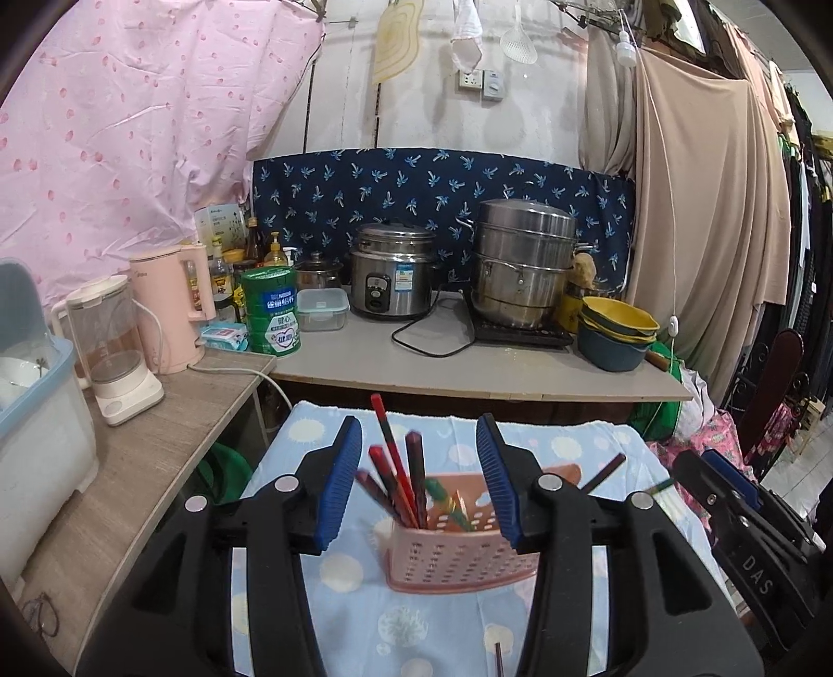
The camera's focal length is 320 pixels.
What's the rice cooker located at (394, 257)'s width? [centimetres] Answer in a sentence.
The true width of the rice cooker located at (394, 257) is 22.8 centimetres.
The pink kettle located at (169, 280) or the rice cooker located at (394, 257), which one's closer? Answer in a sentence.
Of the rice cooker located at (394, 257) and the pink kettle located at (169, 280), the camera is closer to the pink kettle.
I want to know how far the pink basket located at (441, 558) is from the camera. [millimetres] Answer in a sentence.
Along the camera's viewing axis, the pink basket located at (441, 558) is 230 millimetres out.
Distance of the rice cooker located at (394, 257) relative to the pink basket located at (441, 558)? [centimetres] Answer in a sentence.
distance from the pink basket located at (441, 558) to the rice cooker located at (394, 257) is roughly 72.1 centimetres
